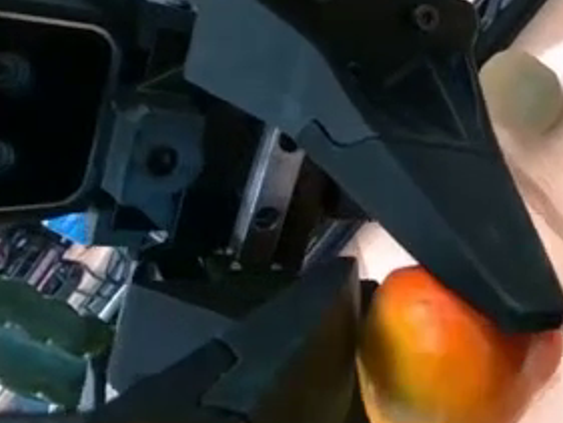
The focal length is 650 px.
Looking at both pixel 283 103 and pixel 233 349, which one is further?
pixel 283 103

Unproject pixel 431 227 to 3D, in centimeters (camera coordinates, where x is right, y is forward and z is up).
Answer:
(2.2, 9.4, -0.2)

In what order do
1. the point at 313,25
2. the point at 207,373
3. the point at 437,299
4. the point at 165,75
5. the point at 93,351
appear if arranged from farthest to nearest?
the point at 93,351 → the point at 165,75 → the point at 313,25 → the point at 437,299 → the point at 207,373

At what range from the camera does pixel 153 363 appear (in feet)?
0.48

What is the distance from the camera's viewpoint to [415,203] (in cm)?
9.6

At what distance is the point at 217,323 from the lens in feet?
0.45

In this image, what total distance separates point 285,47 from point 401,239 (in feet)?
0.13

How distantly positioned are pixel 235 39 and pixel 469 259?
0.194 ft

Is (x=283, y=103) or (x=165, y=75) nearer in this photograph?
(x=283, y=103)

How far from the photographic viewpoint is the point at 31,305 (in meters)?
0.50

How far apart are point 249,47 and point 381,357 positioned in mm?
59

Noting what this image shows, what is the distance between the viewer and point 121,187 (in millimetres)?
149

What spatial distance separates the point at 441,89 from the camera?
0.404ft

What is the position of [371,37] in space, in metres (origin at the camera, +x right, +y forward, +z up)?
(0.017, 0.123, 0.034)

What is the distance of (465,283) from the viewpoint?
89mm

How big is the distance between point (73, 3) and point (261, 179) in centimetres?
5.2

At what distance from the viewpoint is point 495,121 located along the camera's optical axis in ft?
1.35

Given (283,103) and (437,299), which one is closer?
(437,299)

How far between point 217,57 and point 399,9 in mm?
37

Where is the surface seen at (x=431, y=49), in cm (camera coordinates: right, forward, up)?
(3.1, 13.0, 3.4)

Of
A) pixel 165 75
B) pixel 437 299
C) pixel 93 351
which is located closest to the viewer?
pixel 437 299

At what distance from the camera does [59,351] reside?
50.0cm

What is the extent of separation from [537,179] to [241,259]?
0.29m
